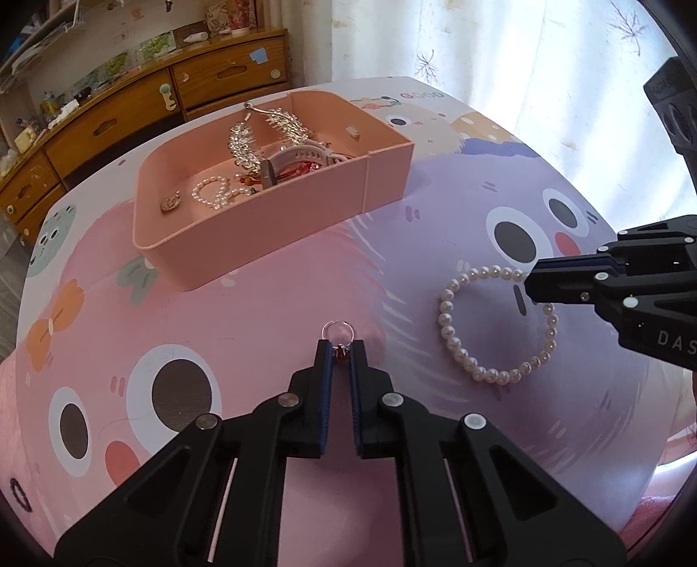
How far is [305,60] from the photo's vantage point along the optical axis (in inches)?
21.21

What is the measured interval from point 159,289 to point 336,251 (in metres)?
0.123

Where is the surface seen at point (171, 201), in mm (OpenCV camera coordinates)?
(-141, -60, 184)

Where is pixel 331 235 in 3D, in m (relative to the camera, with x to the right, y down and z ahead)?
(-0.007, -0.025, 0.174)

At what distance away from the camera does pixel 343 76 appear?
43.9cm

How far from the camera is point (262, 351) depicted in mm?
132

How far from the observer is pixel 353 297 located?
150 millimetres

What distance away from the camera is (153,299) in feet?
0.477

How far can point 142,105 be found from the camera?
19.20 inches

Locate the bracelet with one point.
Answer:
(448, 331)

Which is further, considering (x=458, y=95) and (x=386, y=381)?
(x=458, y=95)

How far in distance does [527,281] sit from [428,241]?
7.2 centimetres

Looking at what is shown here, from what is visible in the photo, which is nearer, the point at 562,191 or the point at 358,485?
the point at 358,485

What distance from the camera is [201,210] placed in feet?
0.604

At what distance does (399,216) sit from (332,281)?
70mm

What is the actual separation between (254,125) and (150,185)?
106 millimetres

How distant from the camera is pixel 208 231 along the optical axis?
0.126 metres
